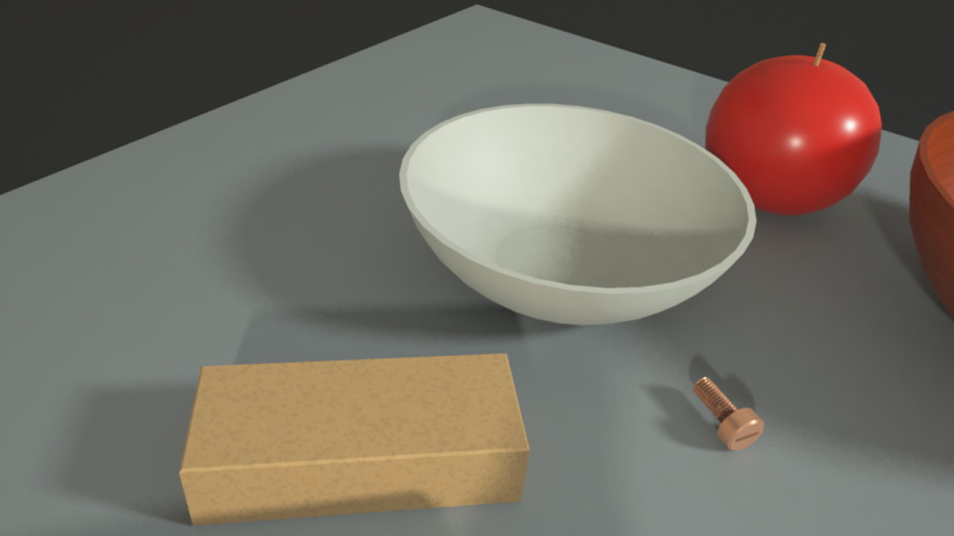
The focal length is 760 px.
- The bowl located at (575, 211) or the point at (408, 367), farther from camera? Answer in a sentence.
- My answer is the bowl located at (575, 211).
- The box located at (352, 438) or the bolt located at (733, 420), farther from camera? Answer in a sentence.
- My answer is the bolt.
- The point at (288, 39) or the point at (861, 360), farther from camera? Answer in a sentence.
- My answer is the point at (288, 39).
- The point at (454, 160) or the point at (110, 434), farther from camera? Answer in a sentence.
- My answer is the point at (454, 160).
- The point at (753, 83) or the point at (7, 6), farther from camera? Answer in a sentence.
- My answer is the point at (7, 6).
